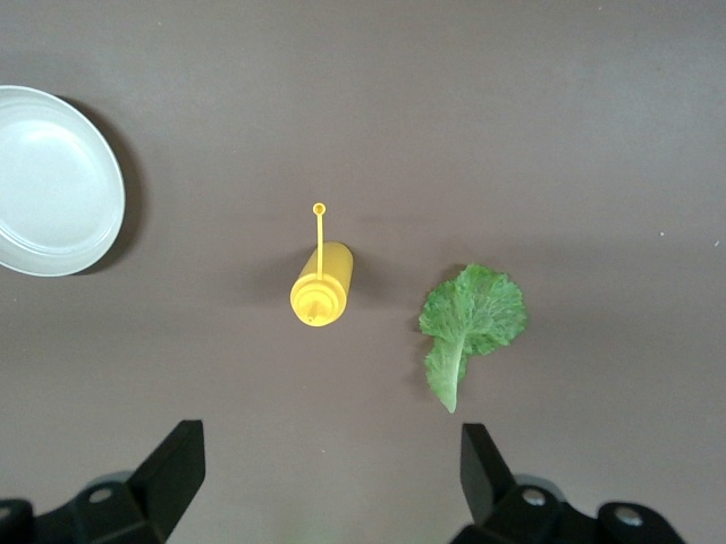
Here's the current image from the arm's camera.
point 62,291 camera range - 52 cm.
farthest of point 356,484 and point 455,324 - Point 356,484.
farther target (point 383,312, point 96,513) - Point 383,312.
